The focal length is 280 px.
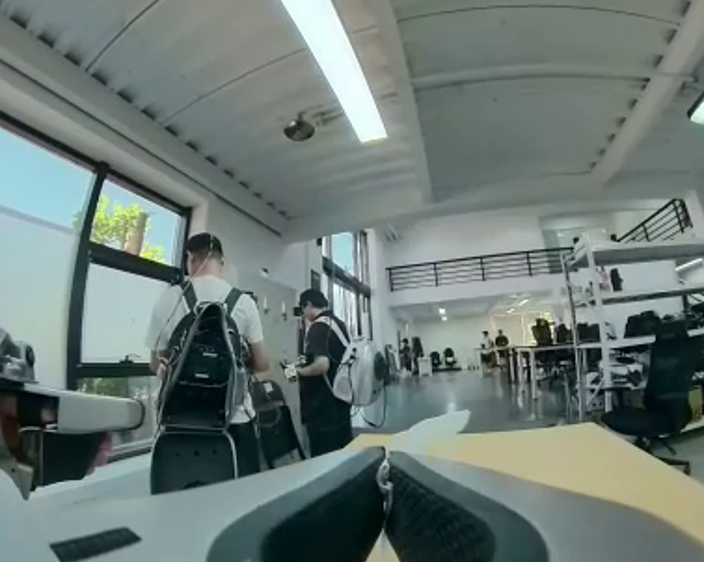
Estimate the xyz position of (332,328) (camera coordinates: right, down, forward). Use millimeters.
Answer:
(-125, 294, 1739)

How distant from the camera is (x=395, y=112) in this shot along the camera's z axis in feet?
6.404

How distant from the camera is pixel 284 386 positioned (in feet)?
7.807

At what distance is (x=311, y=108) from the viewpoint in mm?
1915

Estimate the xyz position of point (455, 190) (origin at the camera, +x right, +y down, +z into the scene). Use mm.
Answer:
(1068, -977, 2811)

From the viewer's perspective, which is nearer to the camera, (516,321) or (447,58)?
(447,58)

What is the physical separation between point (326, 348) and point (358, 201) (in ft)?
6.440

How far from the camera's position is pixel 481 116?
191.3 centimetres

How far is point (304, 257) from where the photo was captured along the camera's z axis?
3999 millimetres

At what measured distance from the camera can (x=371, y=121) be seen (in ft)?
5.361

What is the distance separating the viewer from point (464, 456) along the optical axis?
2.444ft

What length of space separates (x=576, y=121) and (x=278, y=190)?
9.372 ft

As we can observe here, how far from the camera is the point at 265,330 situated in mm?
2364

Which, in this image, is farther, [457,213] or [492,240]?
[492,240]

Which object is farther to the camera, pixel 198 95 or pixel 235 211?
pixel 235 211

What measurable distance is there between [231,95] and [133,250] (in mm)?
1413

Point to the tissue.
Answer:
(427, 432)

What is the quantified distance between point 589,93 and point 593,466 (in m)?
2.434
